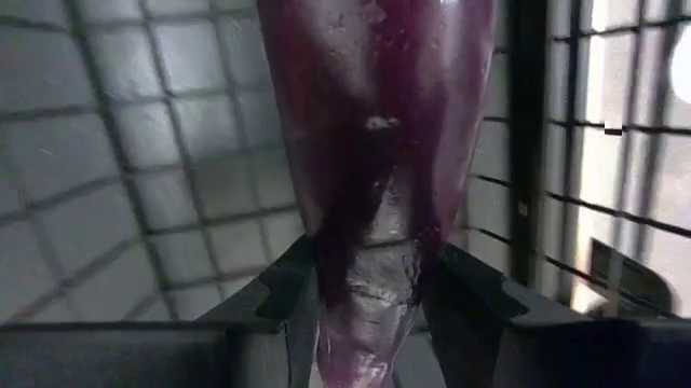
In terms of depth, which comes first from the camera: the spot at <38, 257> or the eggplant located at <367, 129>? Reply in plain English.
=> The eggplant located at <367, 129> is closer.
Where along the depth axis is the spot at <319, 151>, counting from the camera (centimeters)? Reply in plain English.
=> About 7.1 cm from the camera.
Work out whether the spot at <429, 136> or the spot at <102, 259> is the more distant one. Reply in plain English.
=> My answer is the spot at <102, 259>.
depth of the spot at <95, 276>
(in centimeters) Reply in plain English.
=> Around 15.9 cm.
